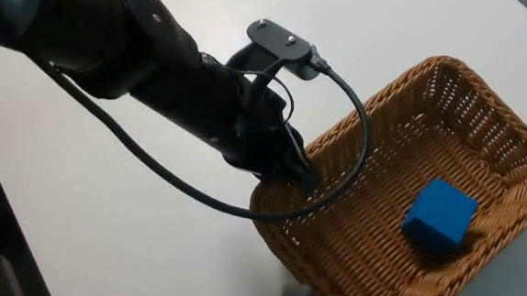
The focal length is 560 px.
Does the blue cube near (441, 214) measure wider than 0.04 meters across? yes
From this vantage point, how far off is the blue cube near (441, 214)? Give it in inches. Looks like 21.7 inches.
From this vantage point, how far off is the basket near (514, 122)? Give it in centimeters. Estimated at 60.4 centimeters.
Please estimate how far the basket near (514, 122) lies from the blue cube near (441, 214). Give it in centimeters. It's about 14.3 centimeters.
